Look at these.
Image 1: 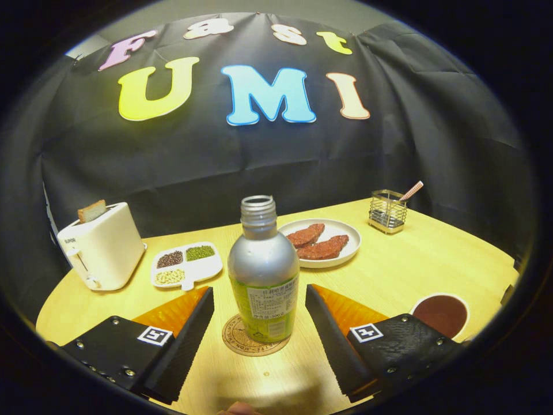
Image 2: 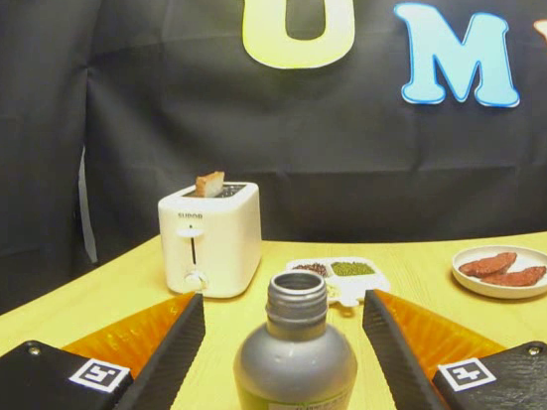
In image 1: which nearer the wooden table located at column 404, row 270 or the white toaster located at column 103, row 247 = the white toaster
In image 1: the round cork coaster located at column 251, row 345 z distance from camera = 16.6cm
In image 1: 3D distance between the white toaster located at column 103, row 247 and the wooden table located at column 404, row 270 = 55.0cm
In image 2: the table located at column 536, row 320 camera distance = 28.6cm
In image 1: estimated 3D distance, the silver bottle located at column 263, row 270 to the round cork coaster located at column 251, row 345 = 14.4cm
